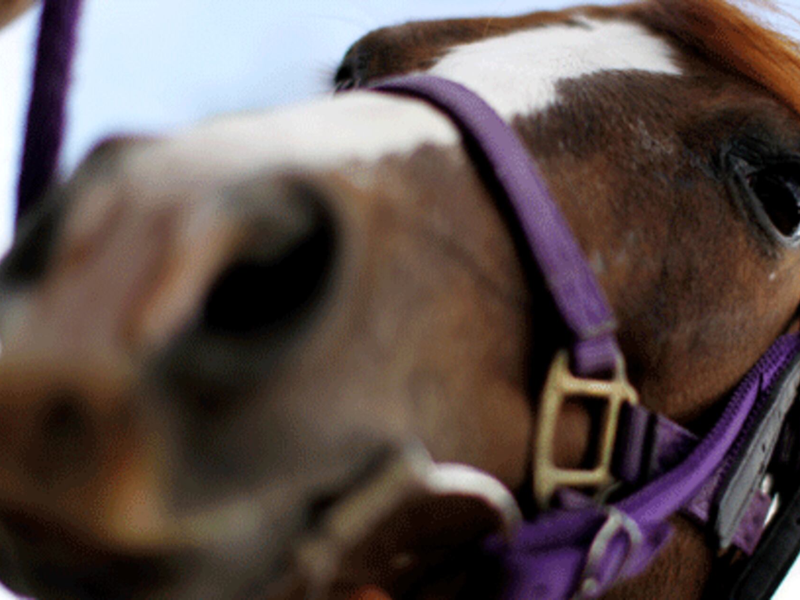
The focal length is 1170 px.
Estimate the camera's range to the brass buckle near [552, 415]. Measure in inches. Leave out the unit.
17.0
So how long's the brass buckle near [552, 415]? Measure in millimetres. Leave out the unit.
63
